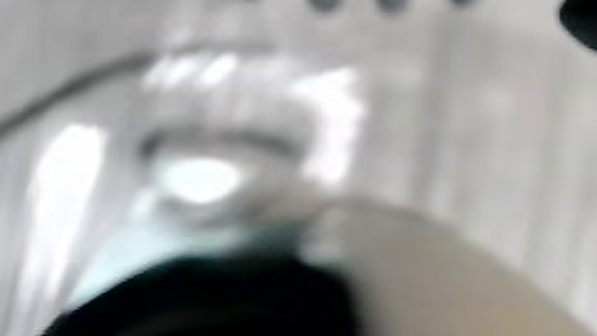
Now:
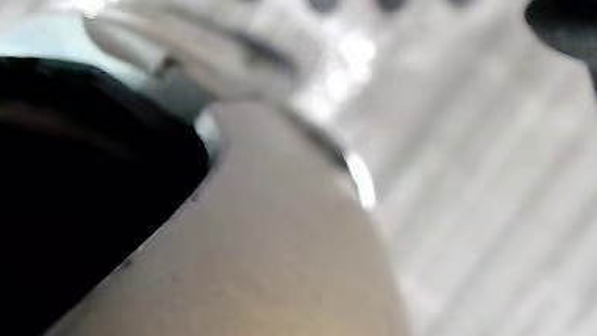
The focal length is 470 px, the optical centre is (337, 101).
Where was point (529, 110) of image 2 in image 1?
[514, 86]
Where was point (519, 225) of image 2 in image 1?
[550, 191]
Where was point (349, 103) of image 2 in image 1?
[358, 144]
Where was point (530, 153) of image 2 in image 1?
[531, 124]
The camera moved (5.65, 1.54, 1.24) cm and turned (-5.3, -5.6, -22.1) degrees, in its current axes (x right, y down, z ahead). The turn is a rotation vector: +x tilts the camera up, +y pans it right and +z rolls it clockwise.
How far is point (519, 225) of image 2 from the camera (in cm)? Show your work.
In image 1: (550, 191)
Lens distortion: small
With the camera's turn undone = (550, 191) rotated by (5.3, 5.6, 22.1) degrees = (558, 234)
Disparity in x = 558 - 519 = 39 px
Pixels from centre = 558 - 337 = 221 px
Depth = (focal length × move right - pixels from centre × move ahead) / disparity = (470 × 5.65 - 221 × 1.24) / 39 = (2655.5 - 274.04) / 39 = 2381.46 / 39 = 61.1 cm
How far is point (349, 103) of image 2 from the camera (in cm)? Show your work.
In image 1: (358, 144)
Lens distortion: small
With the camera's turn undone = (358, 144) rotated by (5.3, 5.6, 22.1) degrees = (394, 115)
Disparity in x = 394 - 349 = 45 px
Pixels from centre = 394 - 337 = 57 px
Depth = (focal length × move right - pixels from centre × move ahead) / disparity = (470 × 5.65 - 57 × 1.24) / 45 = (2655.5 - 70.68) / 45 = 2584.82 / 45 = 57.4 cm
